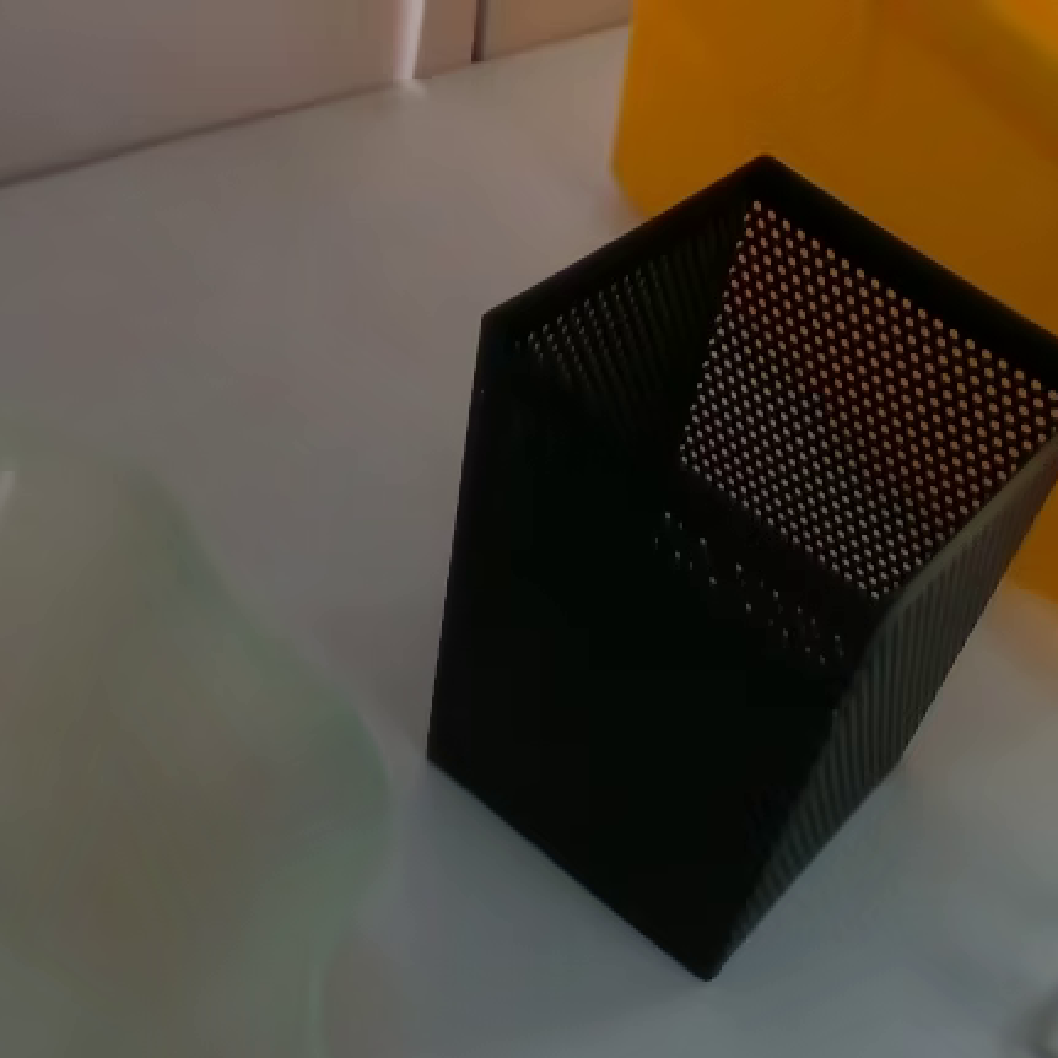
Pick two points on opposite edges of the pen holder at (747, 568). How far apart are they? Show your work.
Actual size: about 12.8 cm
Edge pixels: (512, 826), (883, 230)
Size in the image = sqrt((883 - 512)^2 + (826 - 230)^2) = 702 px
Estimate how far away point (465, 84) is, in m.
0.443
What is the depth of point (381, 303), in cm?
37.3
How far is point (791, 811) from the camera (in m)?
0.230
